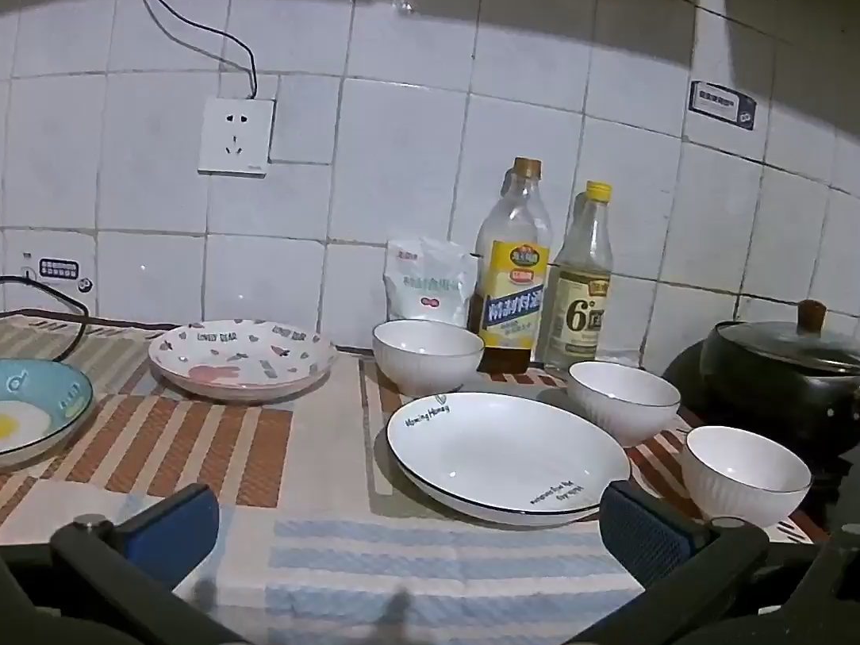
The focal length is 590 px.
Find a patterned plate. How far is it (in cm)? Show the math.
Pixel: (232, 361)
Opposite edges: (149, 356), (331, 365)
Apparent size = sqrt((331 - 149)^2 + (365 - 356)^2) = 182 px
Physical size ≈ 19.5 cm
Depth = focal length * physical size / apparent size = 590 * 19.5 / 182 = 63.2 cm
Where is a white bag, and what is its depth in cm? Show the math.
Pixel: (431, 279)
Opposite edges: (384, 276), (474, 285)
Apparent size = sqrt((474 - 384)^2 + (285 - 276)^2) = 90 px
Physical size ≈ 11.2 cm
Depth = focal length * physical size / apparent size = 590 * 11.2 / 90 = 73.4 cm
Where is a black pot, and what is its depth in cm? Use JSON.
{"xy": [810, 390], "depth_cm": 54.6}
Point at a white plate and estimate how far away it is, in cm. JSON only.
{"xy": [497, 458], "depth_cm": 51.4}
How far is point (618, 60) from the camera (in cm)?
67.1
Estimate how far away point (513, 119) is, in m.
0.690
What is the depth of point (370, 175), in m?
0.699
